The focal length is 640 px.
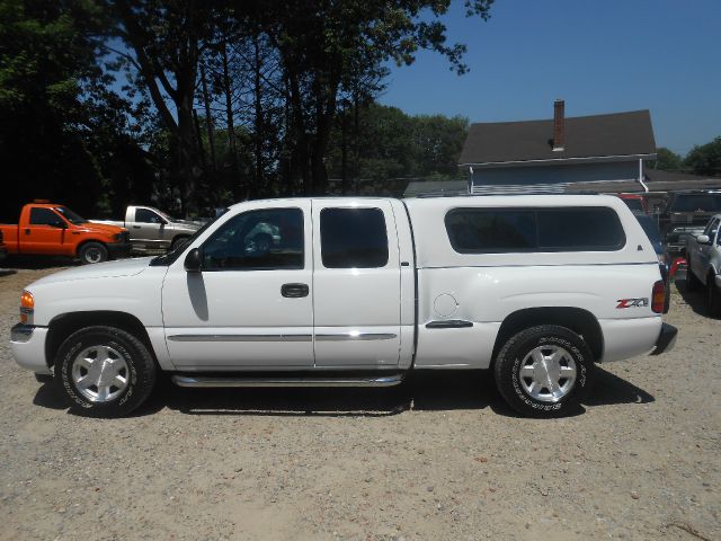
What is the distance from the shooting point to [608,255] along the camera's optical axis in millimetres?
5227

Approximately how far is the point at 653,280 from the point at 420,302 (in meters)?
1.90

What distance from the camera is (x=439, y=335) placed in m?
5.12

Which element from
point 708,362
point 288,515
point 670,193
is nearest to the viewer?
point 288,515

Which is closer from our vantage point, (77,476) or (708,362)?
(77,476)

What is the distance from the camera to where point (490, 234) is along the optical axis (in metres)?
5.33

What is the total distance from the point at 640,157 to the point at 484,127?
8736 mm

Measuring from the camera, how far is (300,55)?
938 inches

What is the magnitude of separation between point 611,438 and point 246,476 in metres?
2.75

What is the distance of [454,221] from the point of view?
5332mm

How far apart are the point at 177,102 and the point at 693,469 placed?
2403 centimetres

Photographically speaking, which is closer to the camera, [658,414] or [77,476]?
[77,476]

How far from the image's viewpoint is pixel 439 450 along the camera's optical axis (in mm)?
4684

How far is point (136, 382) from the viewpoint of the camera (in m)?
5.24

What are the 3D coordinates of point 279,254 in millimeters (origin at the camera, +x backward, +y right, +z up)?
(-5211, -659, 134)

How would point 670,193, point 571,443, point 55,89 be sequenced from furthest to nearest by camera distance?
point 55,89 > point 670,193 > point 571,443

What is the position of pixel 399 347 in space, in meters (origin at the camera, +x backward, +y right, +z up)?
(-5.12, 0.31, -0.62)

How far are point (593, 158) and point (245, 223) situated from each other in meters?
27.5

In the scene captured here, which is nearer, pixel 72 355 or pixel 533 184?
pixel 72 355

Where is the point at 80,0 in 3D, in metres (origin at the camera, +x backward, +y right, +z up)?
(-20.02, -8.80, 8.48)

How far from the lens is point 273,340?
5.11 meters

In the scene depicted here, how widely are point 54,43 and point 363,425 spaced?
18.6 metres

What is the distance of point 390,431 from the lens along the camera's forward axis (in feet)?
16.5
